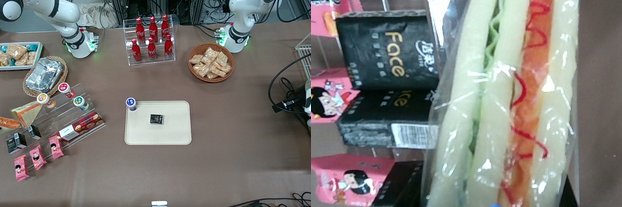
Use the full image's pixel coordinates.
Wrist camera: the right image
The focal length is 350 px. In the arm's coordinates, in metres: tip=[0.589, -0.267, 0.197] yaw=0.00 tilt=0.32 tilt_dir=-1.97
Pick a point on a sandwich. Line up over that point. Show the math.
Sandwich: at (511, 120)
Spot straight below the gripper: (493, 185)
Offset right in the image: about 0.009 m
Offset up in the image: about 0.035 m
Image right, in the arm's axes = (cos(yaw), sin(yaw)) = (cos(0.00), sin(0.00)) = (1.000, 0.000)
Image up, in the arm's axes = (-sin(yaw), cos(yaw)) = (0.000, 1.000)
Move = offset right * image right + offset up * image up = 0.009 * (1.000, 0.000) + 0.035 * (0.000, 1.000) = (0.009, 0.035) m
New position = tip + move = (0.589, -0.267) + (0.009, 0.035) = (0.598, -0.232) m
Length of the move = sqrt(0.009^2 + 0.035^2) = 0.036 m
Lined up before moving (within 0.02 m)? 0.036 >= 0.02, so no
